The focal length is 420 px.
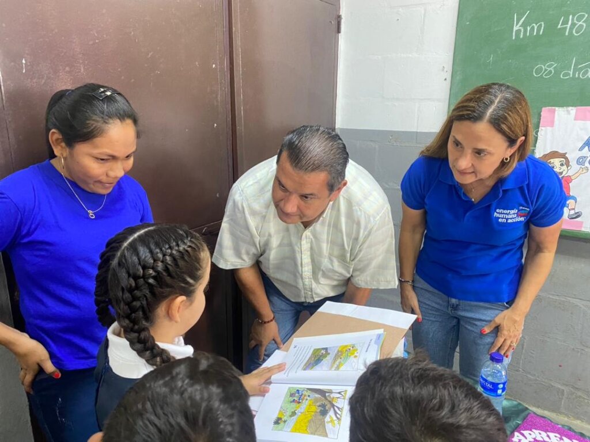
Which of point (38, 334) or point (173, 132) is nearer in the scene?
point (38, 334)

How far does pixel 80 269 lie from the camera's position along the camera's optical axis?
1044mm

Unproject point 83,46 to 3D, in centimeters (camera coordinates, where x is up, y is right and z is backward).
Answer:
(48, -58, -115)

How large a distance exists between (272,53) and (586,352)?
192 centimetres

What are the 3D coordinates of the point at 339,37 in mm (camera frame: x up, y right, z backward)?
(959, 230, -2186)

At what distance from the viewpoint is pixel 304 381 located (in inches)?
38.8

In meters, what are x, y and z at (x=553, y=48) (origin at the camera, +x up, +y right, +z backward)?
(0.69, 1.03, -1.67)

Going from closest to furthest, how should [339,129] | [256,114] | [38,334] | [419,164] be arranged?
1. [38,334]
2. [419,164]
3. [256,114]
4. [339,129]

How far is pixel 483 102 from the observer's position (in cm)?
115

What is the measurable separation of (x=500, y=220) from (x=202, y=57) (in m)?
1.14

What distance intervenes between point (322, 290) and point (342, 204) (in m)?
0.34

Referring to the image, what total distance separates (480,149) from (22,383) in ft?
4.42

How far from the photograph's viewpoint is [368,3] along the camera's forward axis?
6.82 ft

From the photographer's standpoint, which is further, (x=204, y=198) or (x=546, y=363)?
(x=546, y=363)

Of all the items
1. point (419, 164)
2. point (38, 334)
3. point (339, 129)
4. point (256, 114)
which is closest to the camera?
point (38, 334)

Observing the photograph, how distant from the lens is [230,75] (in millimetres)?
1622

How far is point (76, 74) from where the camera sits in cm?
114

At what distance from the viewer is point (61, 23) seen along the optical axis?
1086 mm

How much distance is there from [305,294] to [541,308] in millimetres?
1195

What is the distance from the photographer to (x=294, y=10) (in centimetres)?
185

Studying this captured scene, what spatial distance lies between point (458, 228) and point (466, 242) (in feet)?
0.21

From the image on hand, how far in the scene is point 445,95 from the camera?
6.45 feet

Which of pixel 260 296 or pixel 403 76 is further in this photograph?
pixel 403 76
